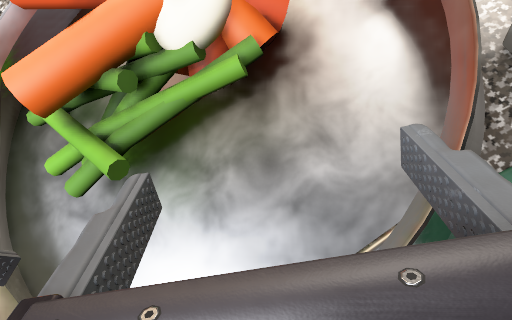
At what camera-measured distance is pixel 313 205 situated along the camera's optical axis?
32.6 centimetres

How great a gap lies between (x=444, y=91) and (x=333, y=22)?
0.441 ft

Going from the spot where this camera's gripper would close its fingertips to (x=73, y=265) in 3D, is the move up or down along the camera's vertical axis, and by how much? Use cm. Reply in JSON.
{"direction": "down", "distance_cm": 2.8}

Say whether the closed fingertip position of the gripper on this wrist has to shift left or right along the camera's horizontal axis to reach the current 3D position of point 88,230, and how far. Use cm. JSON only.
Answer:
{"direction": "left", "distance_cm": 6.7}

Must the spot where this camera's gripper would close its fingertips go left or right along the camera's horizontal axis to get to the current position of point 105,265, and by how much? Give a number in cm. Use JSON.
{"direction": "left", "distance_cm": 5.6}

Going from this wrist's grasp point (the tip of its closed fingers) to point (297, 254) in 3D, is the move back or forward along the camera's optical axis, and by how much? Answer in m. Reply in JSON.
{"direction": "forward", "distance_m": 0.153}

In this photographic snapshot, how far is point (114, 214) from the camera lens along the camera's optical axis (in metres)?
0.13

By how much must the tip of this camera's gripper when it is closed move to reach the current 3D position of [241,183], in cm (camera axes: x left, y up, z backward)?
(2.3, -1.9, -19.2)

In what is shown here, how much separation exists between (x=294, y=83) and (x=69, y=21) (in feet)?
1.20

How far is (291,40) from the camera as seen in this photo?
0.39 metres

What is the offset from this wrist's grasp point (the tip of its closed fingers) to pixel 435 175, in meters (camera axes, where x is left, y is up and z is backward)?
(-0.054, -0.001, 0.038)

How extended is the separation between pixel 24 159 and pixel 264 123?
1.053 feet

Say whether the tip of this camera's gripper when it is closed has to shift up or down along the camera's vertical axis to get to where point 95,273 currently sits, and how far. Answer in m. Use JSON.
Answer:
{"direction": "down", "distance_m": 0.030}

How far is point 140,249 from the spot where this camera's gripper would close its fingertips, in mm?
65

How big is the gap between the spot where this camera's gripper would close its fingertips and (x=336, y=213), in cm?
17.1

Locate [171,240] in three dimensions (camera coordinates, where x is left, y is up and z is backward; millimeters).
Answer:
(84, -80, -360)

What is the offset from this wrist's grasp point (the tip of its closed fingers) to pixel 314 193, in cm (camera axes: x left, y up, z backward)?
(-4.5, -2.6, -16.6)

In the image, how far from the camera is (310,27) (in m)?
0.39

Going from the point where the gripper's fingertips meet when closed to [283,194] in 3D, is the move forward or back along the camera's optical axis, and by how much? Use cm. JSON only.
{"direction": "forward", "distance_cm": 17.5}

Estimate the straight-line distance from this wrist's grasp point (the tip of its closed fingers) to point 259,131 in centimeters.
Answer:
20.7
